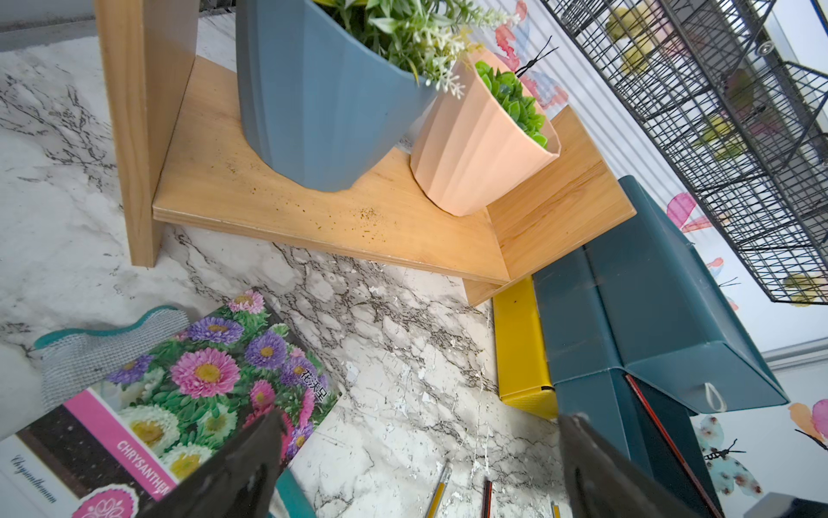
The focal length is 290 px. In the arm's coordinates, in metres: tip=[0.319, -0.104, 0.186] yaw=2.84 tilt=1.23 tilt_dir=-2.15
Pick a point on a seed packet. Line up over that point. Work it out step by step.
Seed packet: at (178, 394)
Spot straight below the gripper: (268, 471)
Offset right in the picture ≈ -0.068 m
Offset up in the picture ≈ 0.032 m
Picture right, in the arm's axes = (cos(yaw), sin(yaw)) = (cos(2.84), sin(2.84)) = (-0.955, 0.297)
Picture up, in the arm's axes = (-sin(yaw), cos(yaw)) = (-0.297, -0.955)
Move = offset right * picture right + offset up * picture up = -0.068 * (-0.955, 0.297) + 0.032 * (-0.297, -0.955) = (0.055, -0.051) m
Target = tip + move = (0.319, -0.104) + (0.055, -0.051) = (0.374, -0.155) m
Length of the move = sqrt(0.055^2 + (-0.051)^2) = 0.075 m
Lined up to begin with (within 0.02 m)? 0.075 >= 0.02, so no
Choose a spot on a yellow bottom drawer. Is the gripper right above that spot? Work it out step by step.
Yellow bottom drawer: at (519, 341)
Spot straight below the gripper: (268, 471)
Offset right in the picture ≈ 0.246 m
Offset up in the picture ≈ 0.134 m
Picture right, in the arm's axes = (cos(yaw), sin(yaw)) = (cos(2.84), sin(2.84)) = (-0.955, 0.297)
Picture up, in the arm's axes = (-sin(yaw), cos(yaw)) = (-0.297, -0.955)
Move = offset right * picture right + offset up * picture up = 0.246 * (-0.955, 0.297) + 0.134 * (-0.297, -0.955) = (-0.275, -0.055) m
Target = tip + move = (0.319, -0.104) + (-0.275, -0.055) = (0.044, -0.159) m
Length of the move = sqrt((-0.275)^2 + (-0.055)^2) = 0.280 m
Lined up (within 0.02 m)? 0.280 >= 0.02, so no
